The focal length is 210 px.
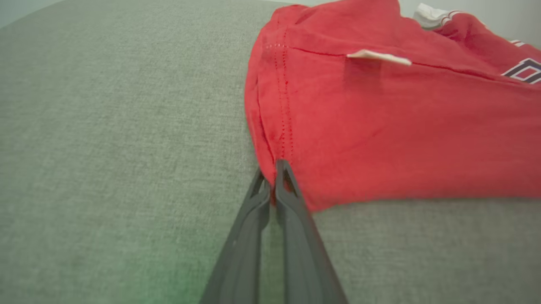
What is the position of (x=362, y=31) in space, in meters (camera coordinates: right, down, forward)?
(0.082, -0.116, 0.177)

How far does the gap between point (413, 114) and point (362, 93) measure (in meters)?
0.04

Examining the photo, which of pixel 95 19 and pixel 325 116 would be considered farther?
pixel 95 19

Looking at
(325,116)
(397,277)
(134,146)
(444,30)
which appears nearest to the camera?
(397,277)

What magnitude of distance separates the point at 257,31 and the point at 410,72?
0.14 meters

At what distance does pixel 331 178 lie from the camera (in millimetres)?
114

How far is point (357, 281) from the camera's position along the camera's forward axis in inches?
3.54

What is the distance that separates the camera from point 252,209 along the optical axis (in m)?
0.08

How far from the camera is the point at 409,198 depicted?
0.11 m

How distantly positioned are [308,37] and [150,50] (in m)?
0.13

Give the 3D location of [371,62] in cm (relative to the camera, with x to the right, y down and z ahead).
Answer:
(8.1, -8.0, 16.2)

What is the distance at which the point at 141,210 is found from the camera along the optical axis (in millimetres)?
98

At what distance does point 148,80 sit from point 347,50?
155mm

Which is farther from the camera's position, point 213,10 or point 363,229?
point 213,10

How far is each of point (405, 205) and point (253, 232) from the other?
89mm

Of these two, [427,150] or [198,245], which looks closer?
[198,245]

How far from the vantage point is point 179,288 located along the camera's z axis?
0.279 feet

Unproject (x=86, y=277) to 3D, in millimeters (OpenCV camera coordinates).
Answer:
(-80, 50, 84)

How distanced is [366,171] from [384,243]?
0.04 m

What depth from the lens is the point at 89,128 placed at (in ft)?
0.39

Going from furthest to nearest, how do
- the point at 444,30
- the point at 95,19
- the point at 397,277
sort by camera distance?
the point at 444,30 → the point at 95,19 → the point at 397,277

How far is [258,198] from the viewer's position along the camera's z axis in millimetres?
83

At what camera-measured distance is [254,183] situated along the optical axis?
92 millimetres
